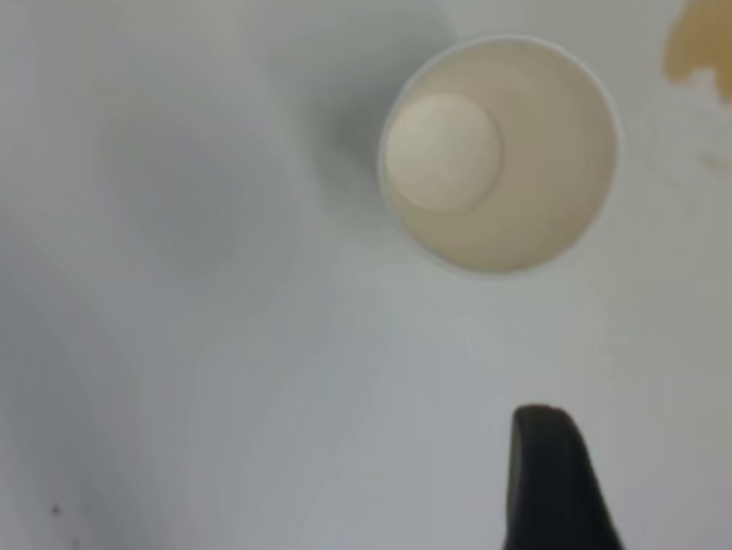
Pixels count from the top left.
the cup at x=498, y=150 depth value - 44.3 centimetres
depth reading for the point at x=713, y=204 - 46.0 centimetres
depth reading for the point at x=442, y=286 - 45.2 centimetres
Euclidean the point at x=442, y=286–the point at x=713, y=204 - 14.8 centimetres
